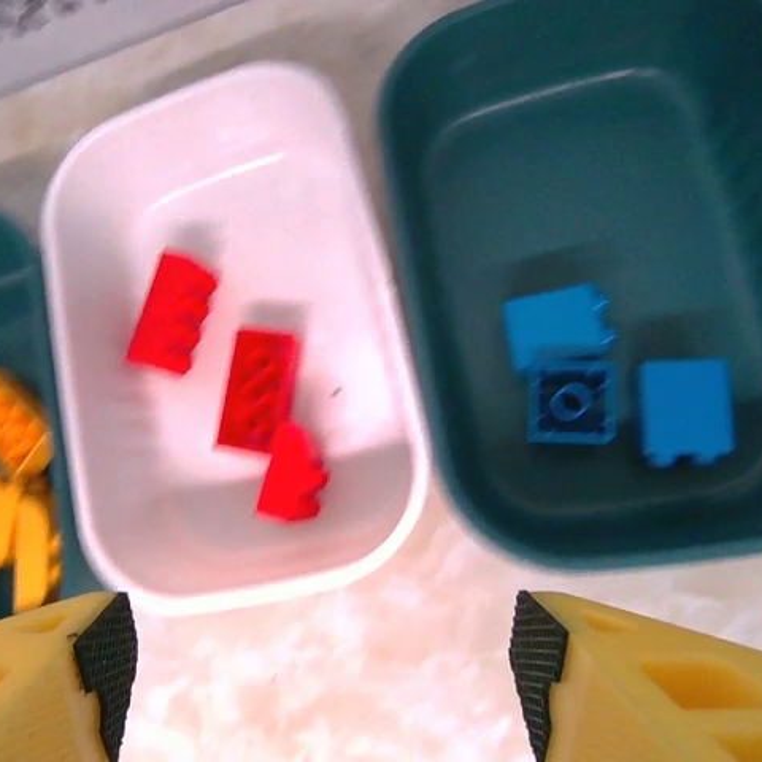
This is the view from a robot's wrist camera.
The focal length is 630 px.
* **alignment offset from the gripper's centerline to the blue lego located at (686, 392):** 15.1 centimetres right; 4.1 centimetres down
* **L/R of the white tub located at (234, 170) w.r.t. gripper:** left
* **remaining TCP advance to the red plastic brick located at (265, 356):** 22.5 centimetres
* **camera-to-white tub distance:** 35.8 centimetres
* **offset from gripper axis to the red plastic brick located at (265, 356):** 2.8 centimetres left; 5.2 centimetres down
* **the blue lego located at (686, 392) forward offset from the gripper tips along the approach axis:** 16.0 centimetres
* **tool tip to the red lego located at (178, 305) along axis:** 24.8 centimetres
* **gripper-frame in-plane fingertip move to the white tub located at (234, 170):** 4.9 centimetres left; 2.9 centimetres up
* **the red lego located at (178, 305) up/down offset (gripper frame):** 3.2 centimetres down
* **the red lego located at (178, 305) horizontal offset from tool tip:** 7.5 centimetres left
